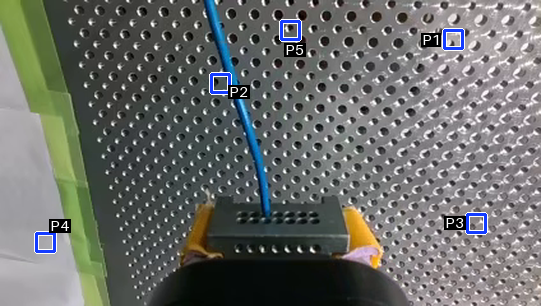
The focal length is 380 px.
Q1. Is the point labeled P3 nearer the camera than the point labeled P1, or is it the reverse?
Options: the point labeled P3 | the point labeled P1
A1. the point labeled P1

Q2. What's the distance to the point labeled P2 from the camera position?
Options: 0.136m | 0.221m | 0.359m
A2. 0.359m

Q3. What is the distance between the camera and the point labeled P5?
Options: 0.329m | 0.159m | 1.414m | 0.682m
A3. 0.329m

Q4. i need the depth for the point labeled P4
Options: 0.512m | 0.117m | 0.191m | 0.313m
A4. 0.512m

